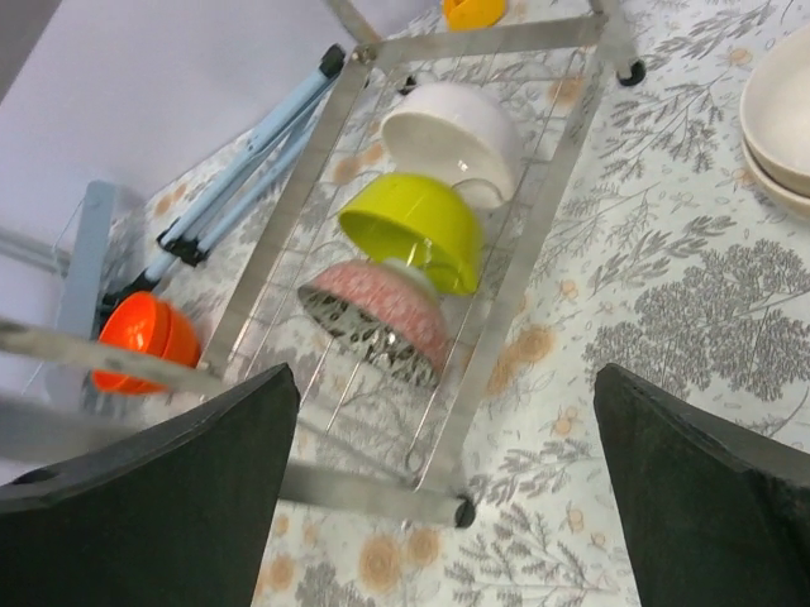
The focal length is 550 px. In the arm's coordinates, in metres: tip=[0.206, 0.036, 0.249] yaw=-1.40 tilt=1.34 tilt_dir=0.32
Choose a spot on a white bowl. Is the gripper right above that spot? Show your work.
White bowl: pixel (451, 135)
Where the gripper would land: (655, 478)
Gap right in the image ≈ -0.077 m
Gap up in the image ≈ 0.220 m
Image right, in the arm's axes = (cos(yaw), sin(yaw)) = (cos(-1.40), sin(-1.40)) = (0.170, -0.985)
Image up, in the arm's axes = (-sin(yaw), cos(yaw)) = (0.985, 0.170)
Move = gap right × image right + gap up × image up = -0.077 × (0.170, -0.985) + 0.220 × (0.985, 0.170) = (0.204, 0.113) m
Target = tip + move = (0.206, 0.036) + (0.204, 0.113) = (0.410, 0.149) m
Length of the move = √(0.204² + 0.113²) = 0.233 m
Lined up (within 0.02 m)? 0.233 ≥ 0.02, so no
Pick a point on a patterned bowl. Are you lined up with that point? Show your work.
Patterned bowl: pixel (368, 300)
Where the gripper would land: (655, 478)
Gap right in the image ≈ -0.119 m
Gap up in the image ≈ 0.096 m
Image right, in the arm's axes = (cos(yaw), sin(yaw)) = (cos(-1.40), sin(-1.40)) = (0.170, -0.985)
Image up, in the arm's axes = (-sin(yaw), cos(yaw)) = (0.985, 0.170)
Move = gap right × image right + gap up × image up = -0.119 × (0.170, -0.985) + 0.096 × (0.985, 0.170) = (0.074, 0.134) m
Target = tip + move = (0.206, 0.036) + (0.074, 0.134) = (0.280, 0.170) m
Length of the move = √(0.074² + 0.134²) = 0.153 m
Lined up (within 0.02 m)? 0.153 ≥ 0.02, so no
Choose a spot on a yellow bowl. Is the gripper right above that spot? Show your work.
Yellow bowl: pixel (409, 221)
Where the gripper would land: (655, 478)
Gap right in the image ≈ -0.097 m
Gap up in the image ≈ 0.148 m
Image right, in the arm's axes = (cos(yaw), sin(yaw)) = (cos(-1.40), sin(-1.40)) = (0.170, -0.985)
Image up, in the arm's axes = (-sin(yaw), cos(yaw)) = (0.985, 0.170)
Move = gap right × image right + gap up × image up = -0.097 × (0.170, -0.985) + 0.148 × (0.985, 0.170) = (0.129, 0.121) m
Target = tip + move = (0.206, 0.036) + (0.129, 0.121) = (0.335, 0.157) m
Length of the move = √(0.129² + 0.121²) = 0.177 m
Lined up (within 0.02 m)? 0.177 ≥ 0.02, so no
